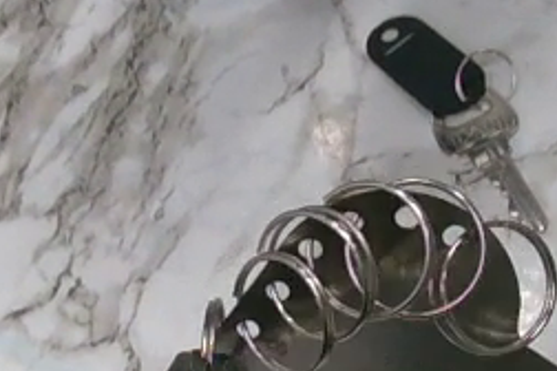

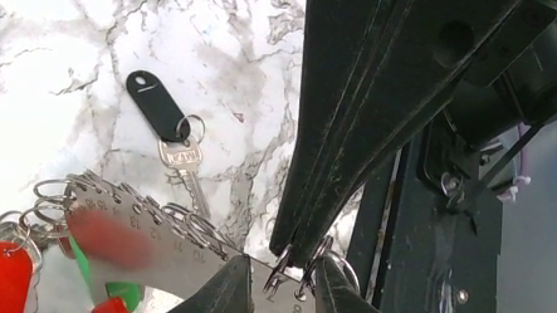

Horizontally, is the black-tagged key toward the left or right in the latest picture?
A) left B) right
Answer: A) left
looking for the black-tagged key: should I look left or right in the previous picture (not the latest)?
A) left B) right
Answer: B) right
